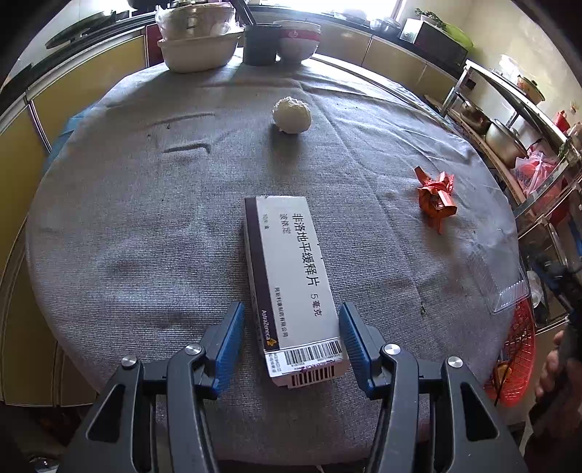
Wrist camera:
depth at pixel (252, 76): 12in
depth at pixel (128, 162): 7in
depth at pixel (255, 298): 5in
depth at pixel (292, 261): 5in
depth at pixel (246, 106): 10in
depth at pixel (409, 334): 6in
